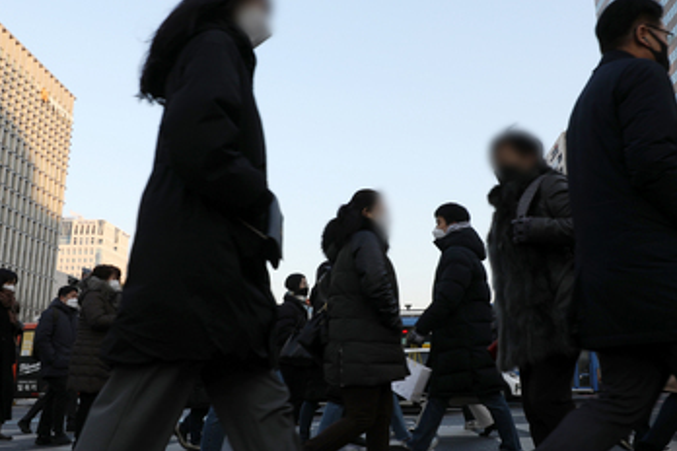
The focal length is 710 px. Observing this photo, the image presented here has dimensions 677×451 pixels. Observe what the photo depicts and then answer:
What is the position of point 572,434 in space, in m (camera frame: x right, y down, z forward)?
(0.78, 0.69, 2.32)

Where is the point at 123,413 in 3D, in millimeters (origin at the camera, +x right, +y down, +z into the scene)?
(-574, 505, 1951)

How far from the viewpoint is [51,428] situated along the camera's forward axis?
27.8ft

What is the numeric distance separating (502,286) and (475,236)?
1.06 meters

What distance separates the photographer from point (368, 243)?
175 inches

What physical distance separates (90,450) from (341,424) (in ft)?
8.23

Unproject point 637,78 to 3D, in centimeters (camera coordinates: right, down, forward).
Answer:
(107, -52, 246)

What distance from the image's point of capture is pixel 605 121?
255 cm

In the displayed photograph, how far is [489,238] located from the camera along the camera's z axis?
419 cm

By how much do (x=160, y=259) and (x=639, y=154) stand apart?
1.60 metres

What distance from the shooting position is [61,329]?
897cm

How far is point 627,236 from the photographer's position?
7.92 ft

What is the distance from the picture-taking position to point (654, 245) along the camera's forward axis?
2350 millimetres

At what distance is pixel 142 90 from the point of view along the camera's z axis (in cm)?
237

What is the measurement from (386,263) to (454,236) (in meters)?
0.69

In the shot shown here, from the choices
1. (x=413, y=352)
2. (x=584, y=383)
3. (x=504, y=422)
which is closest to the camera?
(x=504, y=422)

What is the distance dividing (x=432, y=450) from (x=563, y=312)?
4.03 metres

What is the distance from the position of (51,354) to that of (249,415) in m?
7.34

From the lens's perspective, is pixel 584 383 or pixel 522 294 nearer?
pixel 522 294

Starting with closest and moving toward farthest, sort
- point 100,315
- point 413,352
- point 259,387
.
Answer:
point 259,387 < point 100,315 < point 413,352

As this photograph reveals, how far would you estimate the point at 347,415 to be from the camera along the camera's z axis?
4212 mm

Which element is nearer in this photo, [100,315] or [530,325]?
[530,325]

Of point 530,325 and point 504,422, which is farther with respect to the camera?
point 504,422
